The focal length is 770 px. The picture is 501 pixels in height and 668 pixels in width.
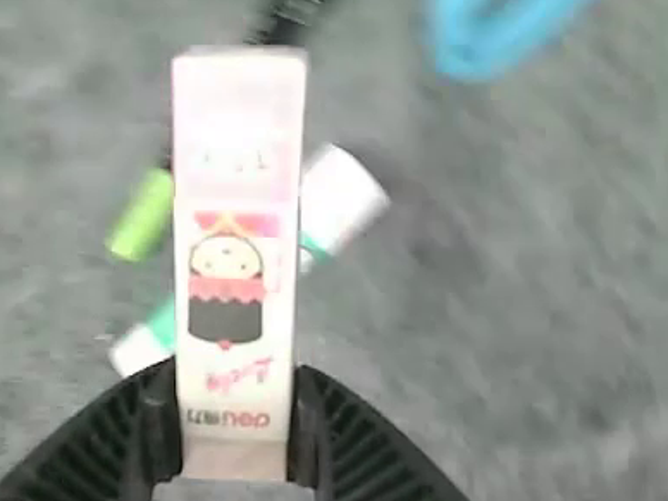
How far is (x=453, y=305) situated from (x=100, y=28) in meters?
0.12

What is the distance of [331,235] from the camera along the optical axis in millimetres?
201

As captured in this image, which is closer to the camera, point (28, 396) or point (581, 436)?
point (28, 396)

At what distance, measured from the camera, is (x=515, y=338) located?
23.0 centimetres

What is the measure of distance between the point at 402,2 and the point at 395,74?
0.063 ft

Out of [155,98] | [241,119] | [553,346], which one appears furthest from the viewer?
[553,346]

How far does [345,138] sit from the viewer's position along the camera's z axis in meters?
0.21

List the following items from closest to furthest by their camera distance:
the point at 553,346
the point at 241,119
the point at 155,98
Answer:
the point at 241,119 → the point at 155,98 → the point at 553,346

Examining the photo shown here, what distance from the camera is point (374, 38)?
0.21 m

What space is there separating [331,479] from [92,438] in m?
0.03

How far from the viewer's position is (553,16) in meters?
0.22

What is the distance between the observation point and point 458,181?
0.728ft

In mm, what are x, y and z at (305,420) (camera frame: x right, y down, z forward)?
(-4, 26, 120)

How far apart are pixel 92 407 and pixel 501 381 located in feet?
0.48

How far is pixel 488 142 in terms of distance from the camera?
22.2 cm

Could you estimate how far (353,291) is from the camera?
221 millimetres

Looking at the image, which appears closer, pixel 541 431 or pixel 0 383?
pixel 0 383

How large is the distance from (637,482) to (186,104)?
0.20m

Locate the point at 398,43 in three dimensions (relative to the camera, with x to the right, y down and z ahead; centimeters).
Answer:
(1.7, -5.6, 21.4)

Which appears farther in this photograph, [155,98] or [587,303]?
[587,303]

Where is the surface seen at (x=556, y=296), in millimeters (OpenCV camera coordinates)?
(65, 14, 231)

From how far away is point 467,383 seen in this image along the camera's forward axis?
9.03 inches

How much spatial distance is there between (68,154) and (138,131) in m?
0.02
